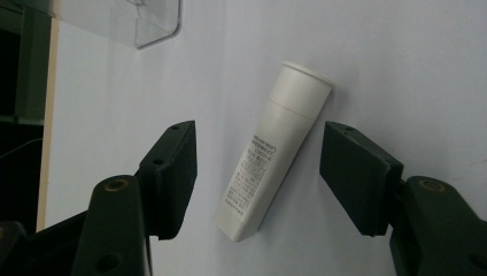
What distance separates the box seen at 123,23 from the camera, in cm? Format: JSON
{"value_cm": 17.5}
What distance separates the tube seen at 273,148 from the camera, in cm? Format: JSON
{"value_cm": 11.6}
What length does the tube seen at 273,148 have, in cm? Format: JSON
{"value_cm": 9.0}
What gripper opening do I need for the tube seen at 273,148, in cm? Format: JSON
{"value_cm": 2.3}
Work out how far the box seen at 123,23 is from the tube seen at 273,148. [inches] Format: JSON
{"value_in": 5.7}
